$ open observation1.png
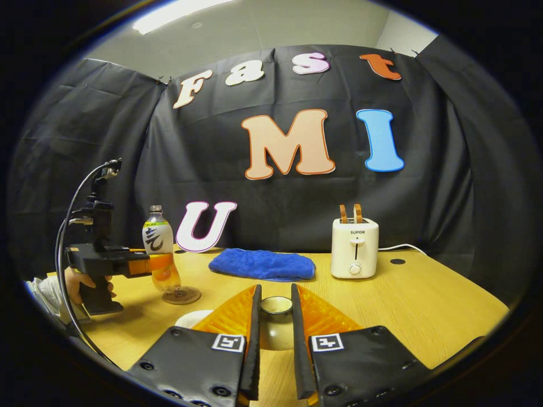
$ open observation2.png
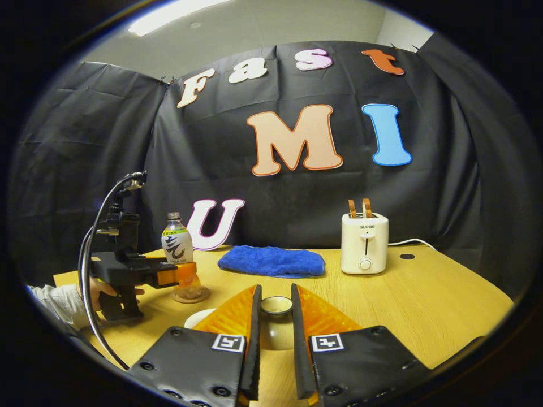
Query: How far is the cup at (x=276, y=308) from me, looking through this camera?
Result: 11.3 centimetres
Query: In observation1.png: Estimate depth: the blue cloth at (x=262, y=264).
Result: 52.9 centimetres
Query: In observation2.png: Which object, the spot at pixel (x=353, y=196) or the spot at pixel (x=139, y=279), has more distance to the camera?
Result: the spot at pixel (x=353, y=196)
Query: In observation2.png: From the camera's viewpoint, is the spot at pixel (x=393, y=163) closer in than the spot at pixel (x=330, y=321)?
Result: nope
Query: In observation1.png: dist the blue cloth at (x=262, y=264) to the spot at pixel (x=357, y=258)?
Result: 28.2 centimetres
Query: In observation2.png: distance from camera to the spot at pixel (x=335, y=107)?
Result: 64.7 centimetres
